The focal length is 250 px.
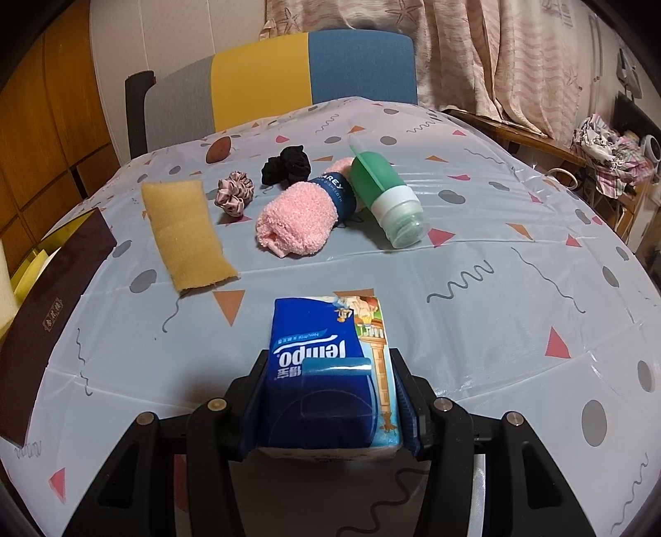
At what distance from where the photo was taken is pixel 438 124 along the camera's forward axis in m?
0.370

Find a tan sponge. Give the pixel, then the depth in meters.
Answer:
(186, 236), 0.144 meters

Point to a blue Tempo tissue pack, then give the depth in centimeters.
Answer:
[326, 371], 9.4 centimeters

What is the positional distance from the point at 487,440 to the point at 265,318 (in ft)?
0.433

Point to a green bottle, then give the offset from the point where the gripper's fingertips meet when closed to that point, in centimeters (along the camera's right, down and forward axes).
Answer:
(386, 203), offset (4.0, -9.6, 3.9)

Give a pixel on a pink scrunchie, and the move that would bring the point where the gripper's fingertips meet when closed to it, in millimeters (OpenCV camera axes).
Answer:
[233, 199], offset (-92, -122, 92)

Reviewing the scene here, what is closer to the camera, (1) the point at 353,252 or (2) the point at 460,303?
(2) the point at 460,303

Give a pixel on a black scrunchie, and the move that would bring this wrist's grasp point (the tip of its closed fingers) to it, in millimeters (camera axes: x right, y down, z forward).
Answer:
(287, 166), offset (-44, -165, 114)

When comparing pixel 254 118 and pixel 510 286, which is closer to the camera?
pixel 510 286

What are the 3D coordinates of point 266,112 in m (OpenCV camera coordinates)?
(-0.227, -0.642, 0.745)

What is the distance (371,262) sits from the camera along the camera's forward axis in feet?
0.587

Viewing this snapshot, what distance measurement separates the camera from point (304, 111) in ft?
2.063

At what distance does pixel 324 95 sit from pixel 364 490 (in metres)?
0.983

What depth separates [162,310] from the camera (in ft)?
0.521

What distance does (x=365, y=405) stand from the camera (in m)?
0.084

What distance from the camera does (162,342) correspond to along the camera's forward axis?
13.9cm

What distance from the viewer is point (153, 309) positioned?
160 millimetres

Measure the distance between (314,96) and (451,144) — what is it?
0.620m

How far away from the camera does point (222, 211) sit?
9.88 inches

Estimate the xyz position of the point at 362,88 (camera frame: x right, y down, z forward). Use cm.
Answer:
(12.0, -70.0, 67.8)

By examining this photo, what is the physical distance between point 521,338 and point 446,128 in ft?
1.360

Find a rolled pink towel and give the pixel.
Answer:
(297, 218)

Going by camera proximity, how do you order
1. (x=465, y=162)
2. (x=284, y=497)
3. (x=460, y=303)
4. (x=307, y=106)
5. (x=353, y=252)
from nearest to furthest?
(x=284, y=497), (x=460, y=303), (x=353, y=252), (x=465, y=162), (x=307, y=106)
